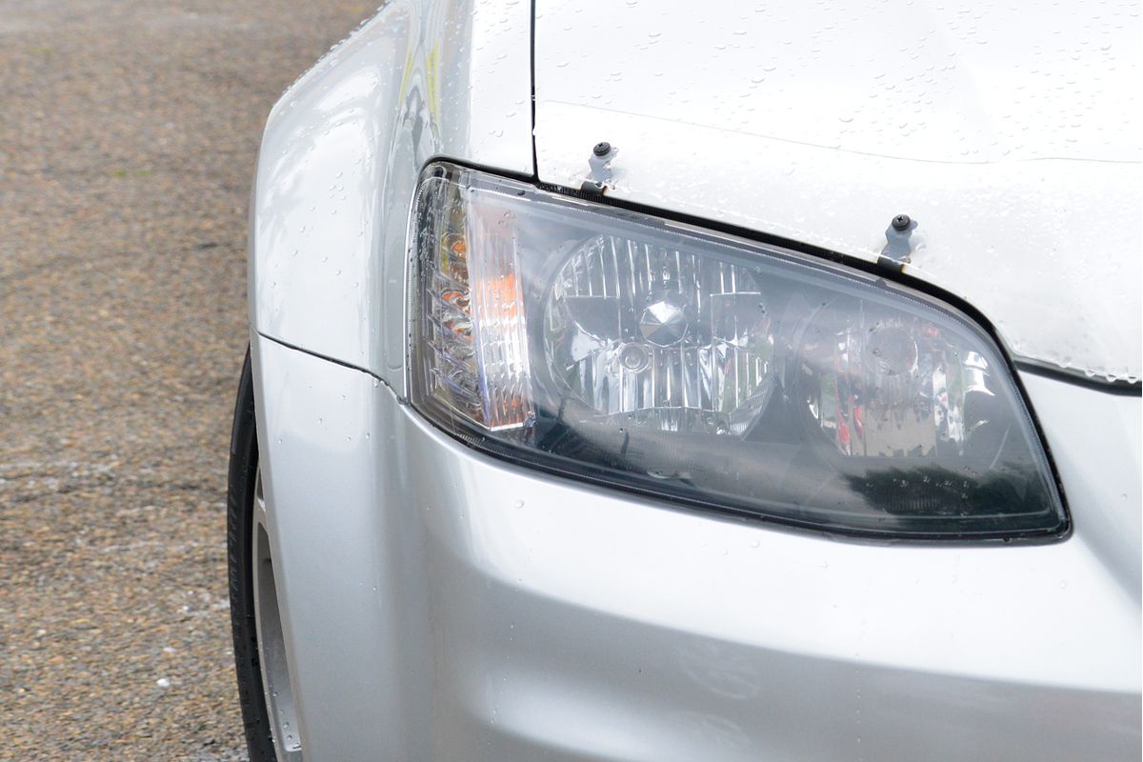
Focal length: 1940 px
> How far away does the black headlight surround sit from the point where this was shot? Measure in m. Roughly is fine.
1.3 meters
> Find the depth of the clear plastic lens cover. Measure in m. Roughly is fine.
1.3 meters
